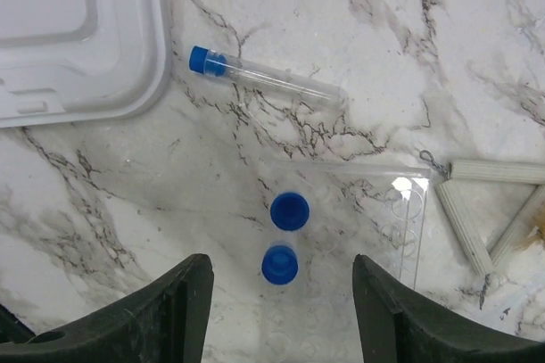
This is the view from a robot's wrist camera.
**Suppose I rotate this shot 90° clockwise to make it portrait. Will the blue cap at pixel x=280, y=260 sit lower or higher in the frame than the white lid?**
lower

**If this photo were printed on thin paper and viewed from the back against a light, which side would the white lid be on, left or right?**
right

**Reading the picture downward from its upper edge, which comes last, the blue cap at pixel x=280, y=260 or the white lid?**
the blue cap

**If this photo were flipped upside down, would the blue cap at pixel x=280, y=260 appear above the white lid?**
yes

